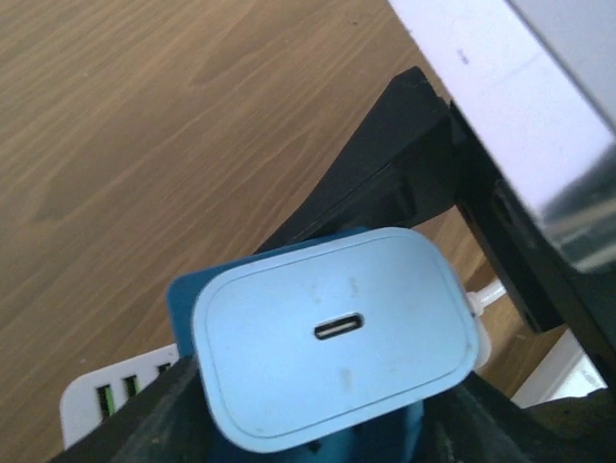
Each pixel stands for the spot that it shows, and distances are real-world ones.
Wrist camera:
- direct distance pixel x=308, y=356–pixel x=400, y=112: 6.4 centimetres
- direct distance pixel x=330, y=137–pixel x=33, y=108: 16.2 centimetres
- direct distance pixel x=194, y=188–pixel x=142, y=205: 2.6 centimetres
- depth at pixel x=400, y=112: 10.5 centimetres
- pixel x=330, y=137 range from camera: 24.2 centimetres
- measured depth of pixel x=33, y=108: 23.5 centimetres
- pixel x=142, y=205 camera range: 21.8 centimetres
